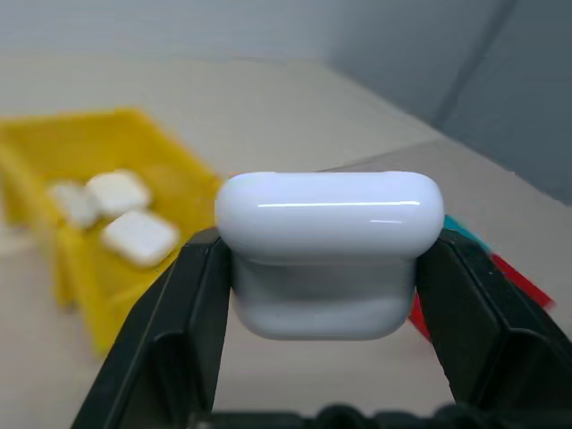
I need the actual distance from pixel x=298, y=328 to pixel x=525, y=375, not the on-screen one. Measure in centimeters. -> 4.9 centimeters
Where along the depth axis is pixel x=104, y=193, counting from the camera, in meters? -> 0.282 meters
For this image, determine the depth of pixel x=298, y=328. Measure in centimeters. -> 9.0 centimeters
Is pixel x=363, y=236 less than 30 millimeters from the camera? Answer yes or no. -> no
